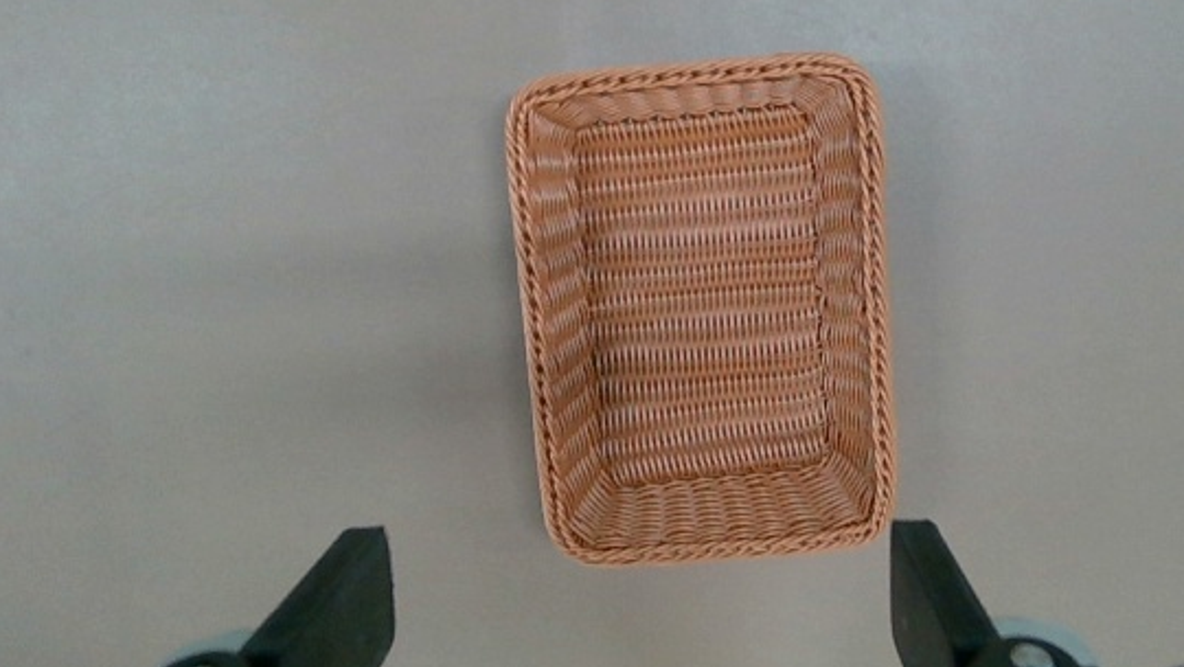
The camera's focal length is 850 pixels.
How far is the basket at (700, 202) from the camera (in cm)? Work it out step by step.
Physical span ≈ 33.4 cm
Opposite edges: (688, 64), (726, 557)
Span in the image = √((726 - 688)² + (557 - 64)²) = 494 px
Distance from the camera = focal length · physical span / span in the image = 850 · 33.4 / 494 = 57.5 cm
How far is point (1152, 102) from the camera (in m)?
0.596
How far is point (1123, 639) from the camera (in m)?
0.649
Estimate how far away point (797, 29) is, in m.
0.595
